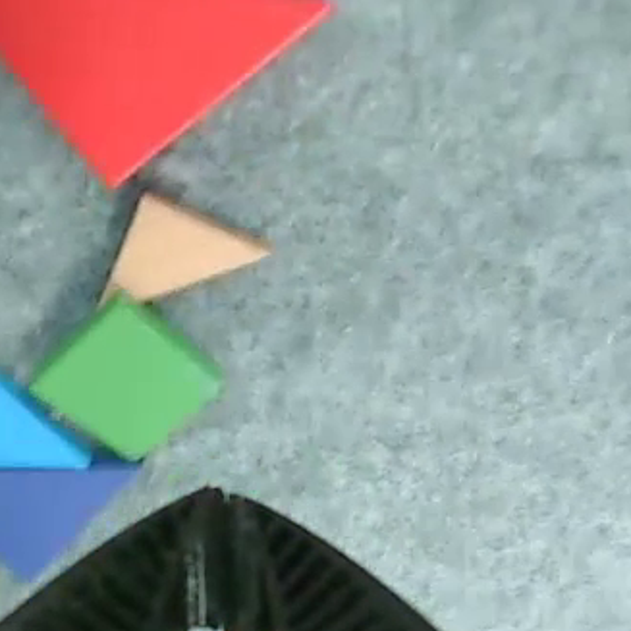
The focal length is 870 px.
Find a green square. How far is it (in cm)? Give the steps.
Pixel: (126, 373)
Edges: (81, 432), (176, 328)
Size in the image = sqrt((176 - 81)^2 + (432 - 328)^2) = 141 px
Physical size: about 3.7 cm
Distance from the camera = focal length * physical size / size in the image = 870 * 3.7 / 141 = 22.8 cm
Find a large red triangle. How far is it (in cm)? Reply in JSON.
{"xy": [116, 33], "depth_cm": 19.9}
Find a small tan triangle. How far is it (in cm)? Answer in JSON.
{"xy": [178, 249], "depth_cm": 21.4}
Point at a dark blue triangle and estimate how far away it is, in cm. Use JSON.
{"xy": [18, 508], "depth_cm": 23.5}
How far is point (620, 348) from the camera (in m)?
0.23
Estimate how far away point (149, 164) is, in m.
0.22
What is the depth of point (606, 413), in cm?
23.9
